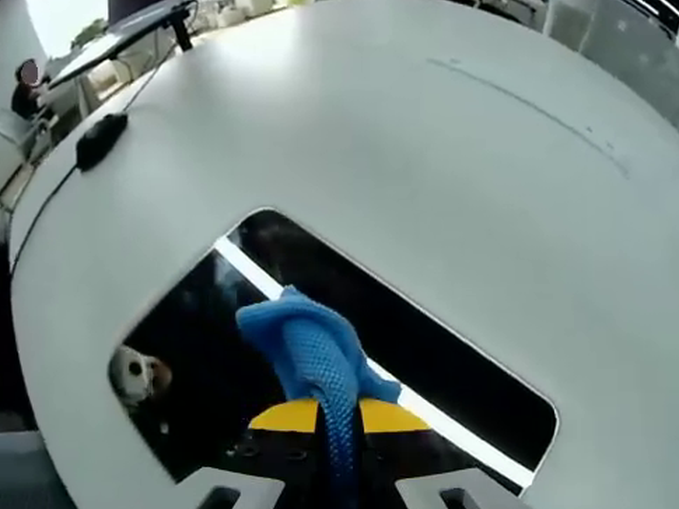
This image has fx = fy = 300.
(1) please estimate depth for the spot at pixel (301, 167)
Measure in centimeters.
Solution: 21.5
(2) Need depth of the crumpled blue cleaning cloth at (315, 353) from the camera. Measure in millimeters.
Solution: 111
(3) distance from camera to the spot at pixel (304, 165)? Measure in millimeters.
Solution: 216
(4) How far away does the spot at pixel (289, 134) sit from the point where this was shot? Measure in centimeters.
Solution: 23.8
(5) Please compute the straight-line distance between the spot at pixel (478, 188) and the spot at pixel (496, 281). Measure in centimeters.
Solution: 7.6
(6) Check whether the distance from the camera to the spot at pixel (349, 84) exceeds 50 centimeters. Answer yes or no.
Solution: no
